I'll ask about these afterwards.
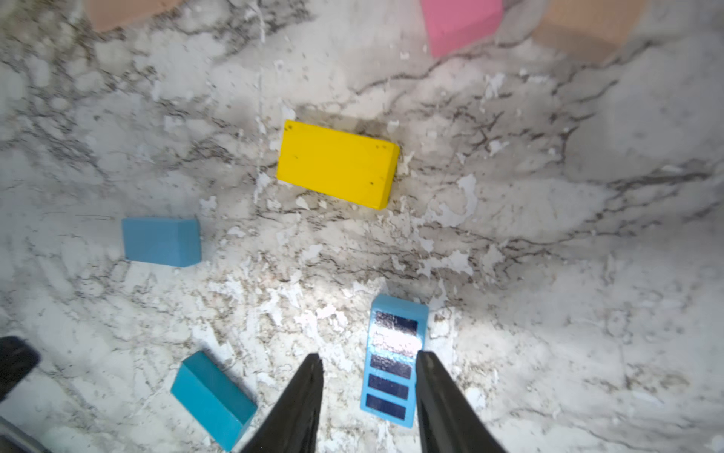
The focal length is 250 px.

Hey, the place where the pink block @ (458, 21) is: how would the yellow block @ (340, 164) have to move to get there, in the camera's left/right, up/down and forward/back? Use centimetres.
right 5.0 / up 5.0 / back 2.1
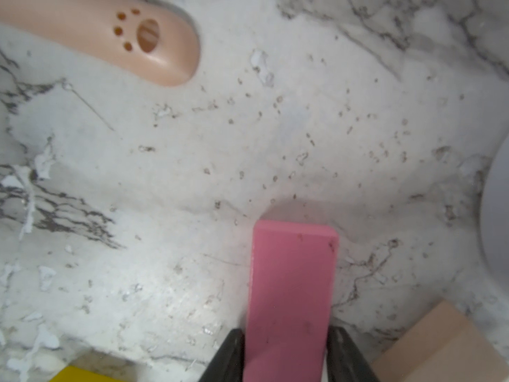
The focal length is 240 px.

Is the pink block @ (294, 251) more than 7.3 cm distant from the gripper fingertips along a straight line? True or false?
False
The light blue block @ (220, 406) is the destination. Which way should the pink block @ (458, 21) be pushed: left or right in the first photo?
left
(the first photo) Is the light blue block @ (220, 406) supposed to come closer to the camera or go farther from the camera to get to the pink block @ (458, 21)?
closer
